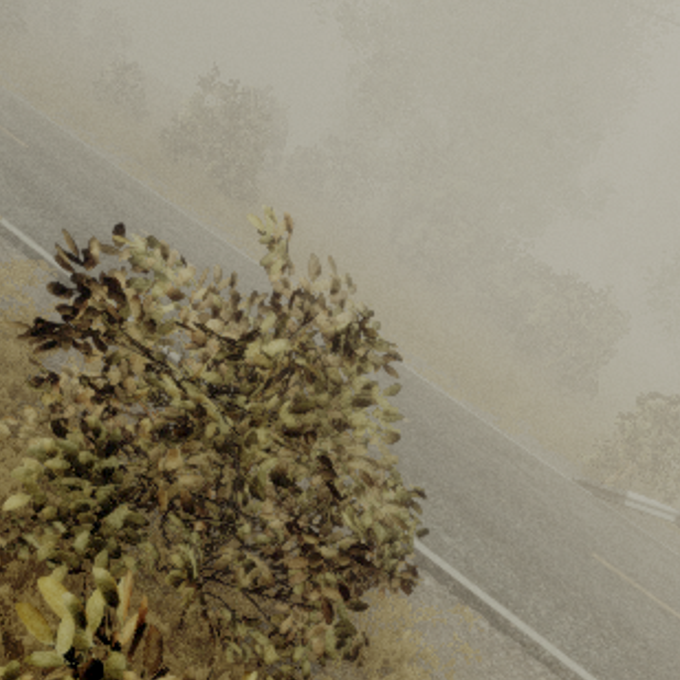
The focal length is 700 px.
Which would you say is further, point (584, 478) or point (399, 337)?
point (399, 337)

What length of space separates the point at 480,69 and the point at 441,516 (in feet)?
73.6

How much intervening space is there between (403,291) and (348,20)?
10976 mm

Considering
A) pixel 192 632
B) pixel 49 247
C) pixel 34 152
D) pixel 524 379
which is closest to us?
pixel 192 632

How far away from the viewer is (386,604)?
314 inches

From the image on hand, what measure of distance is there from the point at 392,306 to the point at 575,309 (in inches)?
277

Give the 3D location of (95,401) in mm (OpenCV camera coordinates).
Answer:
(-1879, 505, 5417)

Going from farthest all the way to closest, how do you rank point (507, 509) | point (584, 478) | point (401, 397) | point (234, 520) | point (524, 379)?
point (524, 379) > point (584, 478) > point (401, 397) > point (507, 509) > point (234, 520)

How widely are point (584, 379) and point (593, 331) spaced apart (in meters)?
1.64

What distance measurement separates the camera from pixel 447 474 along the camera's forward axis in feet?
39.5

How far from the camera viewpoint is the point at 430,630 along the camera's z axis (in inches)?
316

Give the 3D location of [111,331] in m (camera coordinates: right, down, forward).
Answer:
(-1.50, -0.02, 4.71)

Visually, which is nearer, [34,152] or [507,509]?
[507,509]

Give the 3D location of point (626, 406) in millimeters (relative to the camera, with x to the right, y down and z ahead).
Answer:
(10602, 2606, 26183)

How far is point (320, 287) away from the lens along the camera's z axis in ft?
17.5

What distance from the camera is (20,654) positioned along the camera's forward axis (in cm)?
539

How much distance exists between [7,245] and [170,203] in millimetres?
8412

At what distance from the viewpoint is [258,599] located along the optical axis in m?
7.10

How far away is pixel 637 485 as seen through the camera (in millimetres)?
17131

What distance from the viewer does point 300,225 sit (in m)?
27.0

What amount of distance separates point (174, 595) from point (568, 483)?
35.5 ft

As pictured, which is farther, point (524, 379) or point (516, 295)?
point (516, 295)

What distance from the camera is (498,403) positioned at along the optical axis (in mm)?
18125
